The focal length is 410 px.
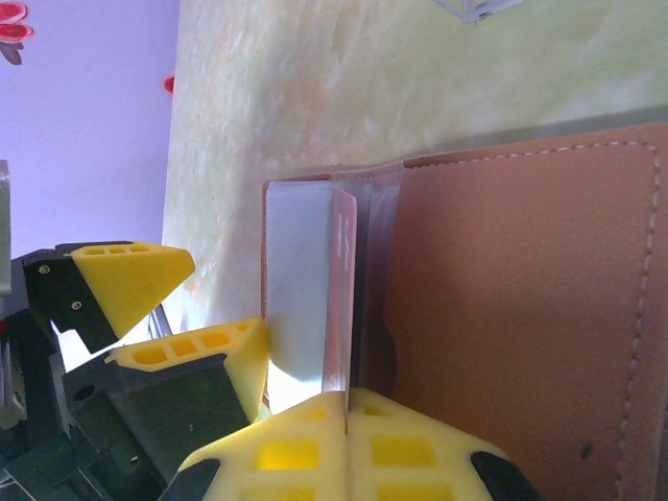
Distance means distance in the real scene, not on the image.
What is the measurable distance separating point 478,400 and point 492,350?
0.47 inches

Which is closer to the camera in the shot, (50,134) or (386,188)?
(386,188)

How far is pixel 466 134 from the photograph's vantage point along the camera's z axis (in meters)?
0.096

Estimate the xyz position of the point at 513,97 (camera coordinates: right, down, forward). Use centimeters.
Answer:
(3.7, -3.2, 8.5)

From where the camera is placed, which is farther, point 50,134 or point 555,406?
point 50,134

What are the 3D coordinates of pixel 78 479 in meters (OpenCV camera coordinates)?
(-0.090, 0.079, 0.140)

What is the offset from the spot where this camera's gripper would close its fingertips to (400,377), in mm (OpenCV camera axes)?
(15, -2, 16)

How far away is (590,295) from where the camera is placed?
0.067 metres

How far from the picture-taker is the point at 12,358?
0.147m

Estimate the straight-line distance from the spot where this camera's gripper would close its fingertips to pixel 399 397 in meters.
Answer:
0.023

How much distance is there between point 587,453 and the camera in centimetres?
6.7

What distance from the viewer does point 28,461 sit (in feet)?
0.424

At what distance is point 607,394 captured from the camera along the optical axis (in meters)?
0.065

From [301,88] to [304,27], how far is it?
0.028 meters

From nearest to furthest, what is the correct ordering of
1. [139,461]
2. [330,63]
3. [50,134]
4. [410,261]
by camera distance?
1. [410,261]
2. [139,461]
3. [330,63]
4. [50,134]

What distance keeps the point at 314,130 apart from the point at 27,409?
0.475 ft

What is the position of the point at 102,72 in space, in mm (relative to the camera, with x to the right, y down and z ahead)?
(-317, -242, 544)

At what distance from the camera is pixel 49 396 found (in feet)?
0.487

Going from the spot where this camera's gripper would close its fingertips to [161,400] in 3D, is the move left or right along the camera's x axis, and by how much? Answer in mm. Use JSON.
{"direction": "left", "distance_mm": 58}

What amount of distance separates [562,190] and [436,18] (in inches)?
2.45

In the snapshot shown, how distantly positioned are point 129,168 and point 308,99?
1.643ft

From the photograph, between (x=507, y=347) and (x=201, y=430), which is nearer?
(x=507, y=347)

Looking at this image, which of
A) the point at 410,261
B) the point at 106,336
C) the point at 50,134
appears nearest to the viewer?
the point at 410,261

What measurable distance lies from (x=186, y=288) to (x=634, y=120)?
38.2 cm

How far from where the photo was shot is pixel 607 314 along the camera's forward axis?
0.065m

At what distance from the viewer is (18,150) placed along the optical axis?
0.518 meters

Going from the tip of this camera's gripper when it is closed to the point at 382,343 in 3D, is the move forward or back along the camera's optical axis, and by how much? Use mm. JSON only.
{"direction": "forward", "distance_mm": 24}
